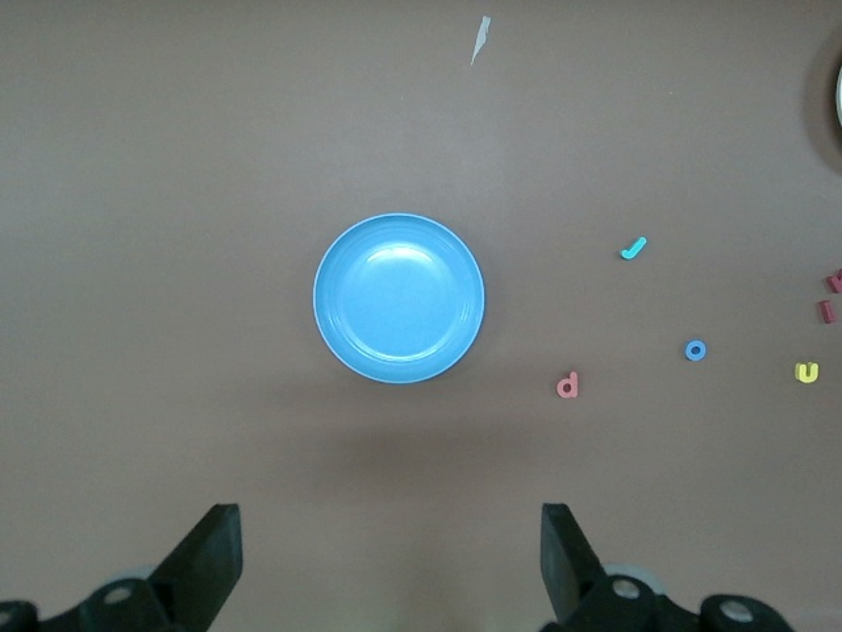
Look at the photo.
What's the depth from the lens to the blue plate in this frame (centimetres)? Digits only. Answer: 60.7
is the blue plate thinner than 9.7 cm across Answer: no
